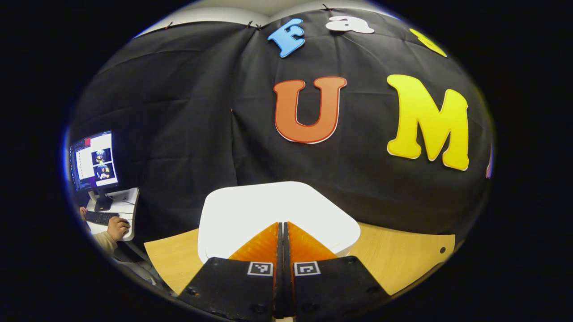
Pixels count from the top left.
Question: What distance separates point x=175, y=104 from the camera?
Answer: It's roughly 49.6cm from the lens.

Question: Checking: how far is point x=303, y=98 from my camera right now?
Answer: It's about 48.3cm away.

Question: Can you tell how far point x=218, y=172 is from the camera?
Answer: Close to 74.9cm.

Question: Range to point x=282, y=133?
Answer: It's 58.3cm away.

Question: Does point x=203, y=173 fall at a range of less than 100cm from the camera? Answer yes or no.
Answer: yes

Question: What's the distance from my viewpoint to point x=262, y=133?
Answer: I'd say 64.3cm.

